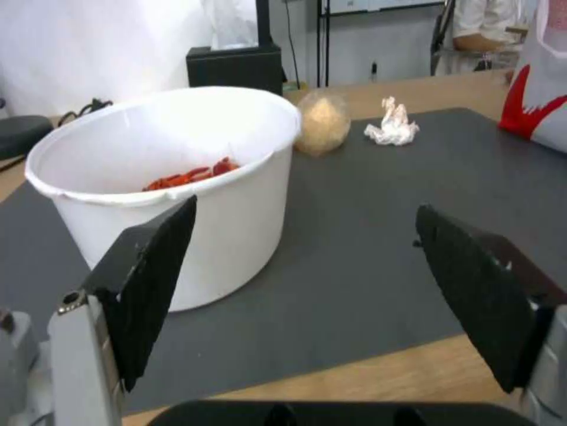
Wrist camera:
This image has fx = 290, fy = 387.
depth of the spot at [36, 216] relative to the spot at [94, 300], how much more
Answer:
That's about 272 mm.
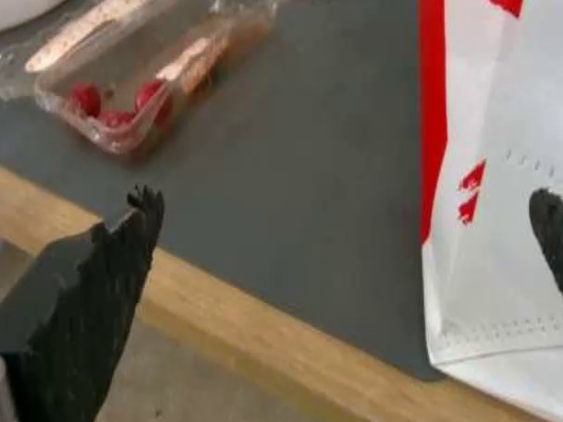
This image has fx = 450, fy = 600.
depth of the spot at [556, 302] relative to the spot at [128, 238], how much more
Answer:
That's about 58 mm.
